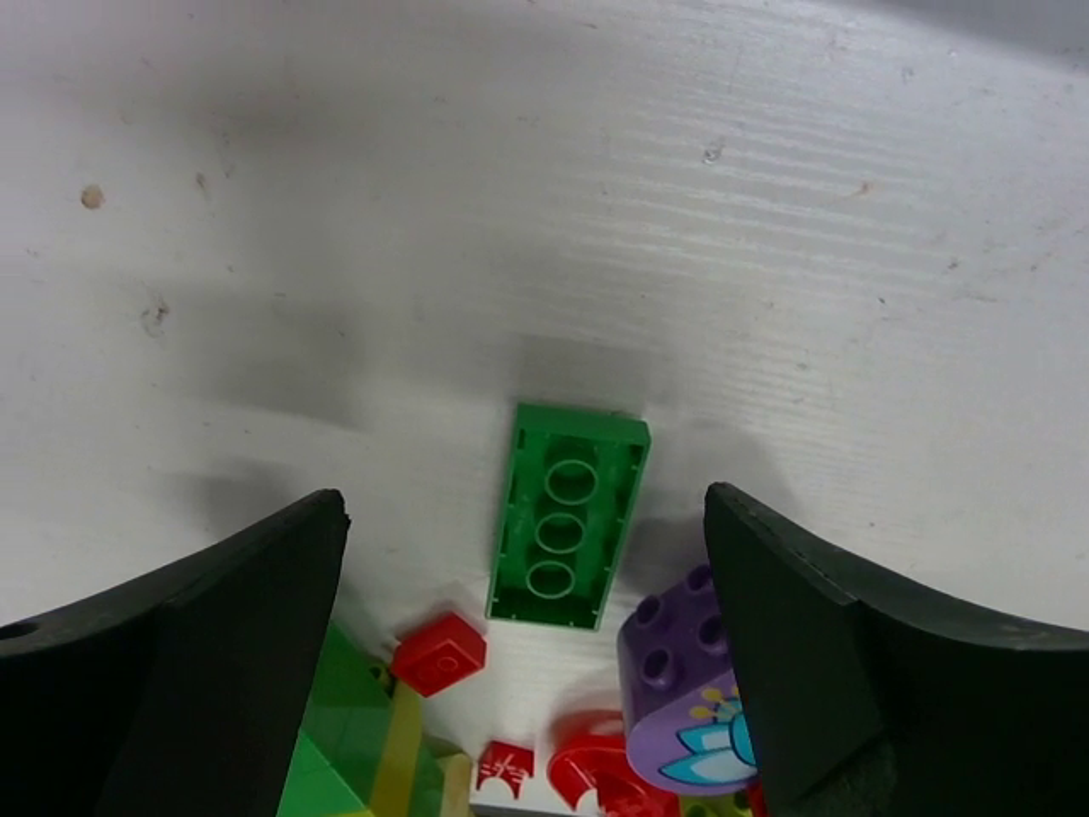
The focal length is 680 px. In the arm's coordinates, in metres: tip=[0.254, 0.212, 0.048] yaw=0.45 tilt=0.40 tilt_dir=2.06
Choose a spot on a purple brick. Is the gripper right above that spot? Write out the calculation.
Purple brick: pixel (686, 727)
Where the gripper would land: (527, 461)
Error right in the picture: about 0.037 m
Error up in the picture: about -0.052 m
Picture right, in the arm's axes = (cos(yaw), sin(yaw)) = (cos(0.45), sin(0.45)) = (0.900, 0.435)
Picture up, in the arm's axes = (-sin(yaw), cos(yaw)) = (-0.435, 0.900)
Move = error right * picture right + error up * picture up = 0.037 * (0.900, 0.435) + (-0.052) * (-0.435, 0.900) = (0.056, -0.031) m
New position = tip + move = (0.254, 0.212) + (0.056, -0.031) = (0.310, 0.181) m
Length of the move = sqrt(0.056^2 + (-0.031)^2) = 0.064 m
Lined up (within 0.02 m)? 0.064 >= 0.02, so no
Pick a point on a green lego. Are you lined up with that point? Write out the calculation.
Green lego: pixel (575, 460)
Where the gripper would land: (527, 461)
Error right in the picture: about 0.011 m
Error up in the picture: about 0.002 m
Picture right, in the arm's axes = (cos(yaw), sin(yaw)) = (cos(0.45), sin(0.45)) = (0.900, 0.435)
Picture up, in the arm's axes = (-sin(yaw), cos(yaw)) = (-0.435, 0.900)
Move = error right * picture right + error up * picture up = 0.011 * (0.900, 0.435) + 0.002 * (-0.435, 0.900) = (0.009, 0.007) m
New position = tip + move = (0.254, 0.212) + (0.009, 0.007) = (0.263, 0.219) m
Length of the move = sqrt(0.009^2 + 0.007^2) = 0.011 m
Lined up (within 0.02 m)? 0.011 < 0.02, so yes
